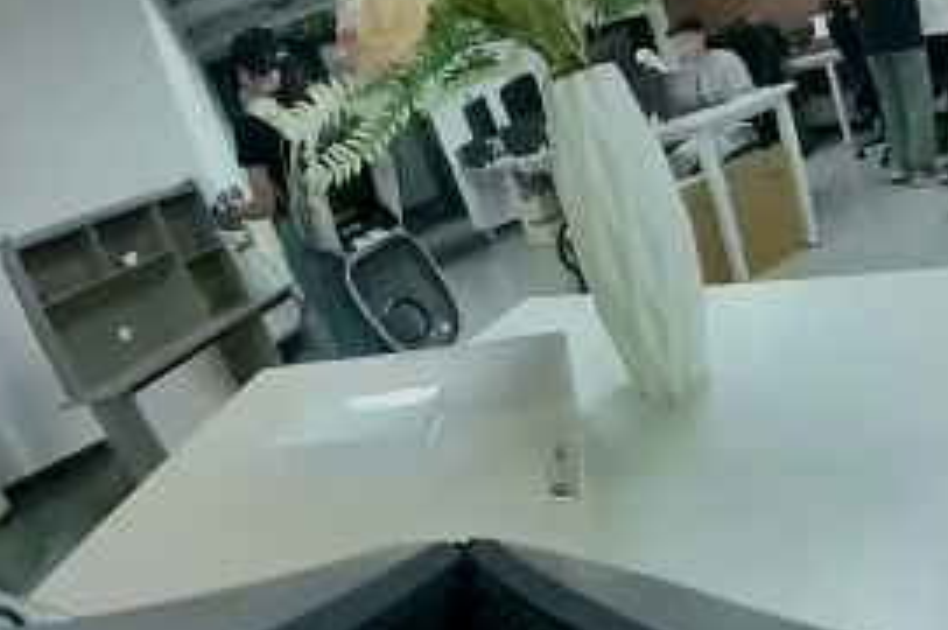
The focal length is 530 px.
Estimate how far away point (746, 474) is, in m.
0.237
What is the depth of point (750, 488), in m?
0.227
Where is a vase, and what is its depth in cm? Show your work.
Location: (627, 239)
Endpoints: (576, 252), (686, 216)
Apparent size = sqrt((686 - 576)**2 + (252 - 216)**2) = 116 px
Actual size ~ 6.8 cm
Depth = focal length * actual size / apparent size = 530 * 6.8 / 116 = 31.1 cm
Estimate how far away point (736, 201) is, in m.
2.072
